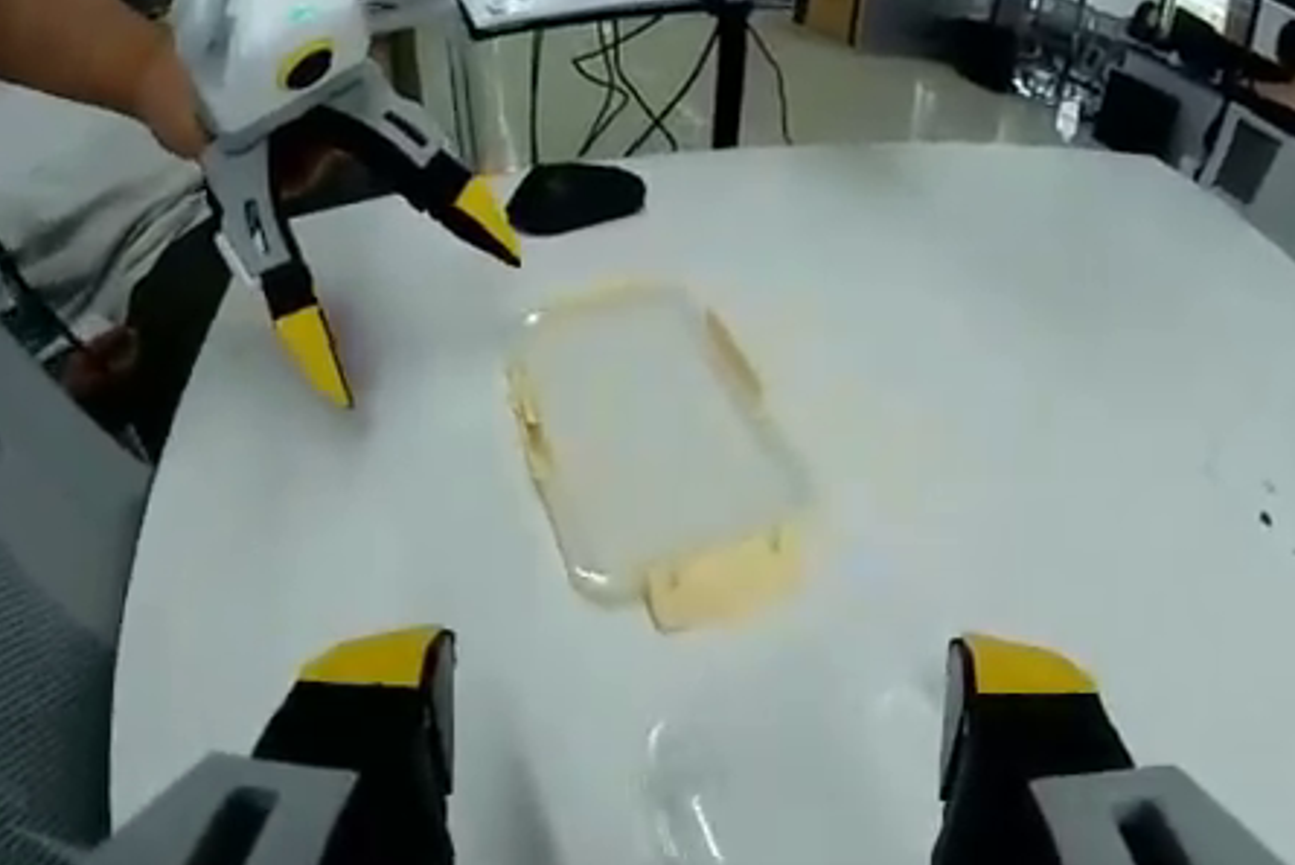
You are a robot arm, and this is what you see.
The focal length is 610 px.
Can the hand, opened 9 in, get around the box?
Yep
So how far away from us is the yellow latch in this picture? Reply in plain English.
Relative to the camera, the yellow latch sits at a depth of 8.6 in.
Give me the range from the camera to the box. Reply in plain English.
The range from the camera to the box is 10.8 in.
